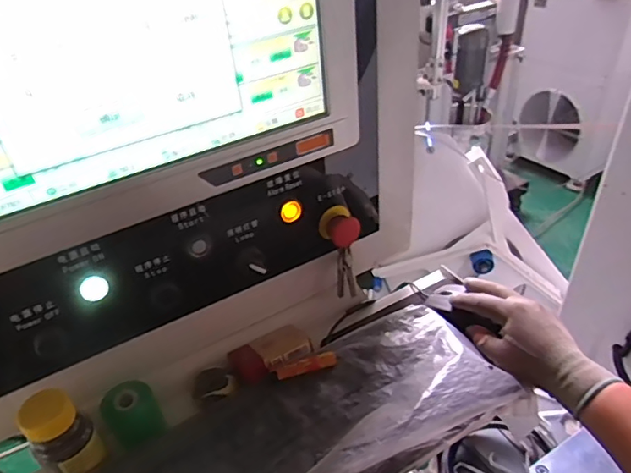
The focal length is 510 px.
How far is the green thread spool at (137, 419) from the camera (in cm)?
53.1
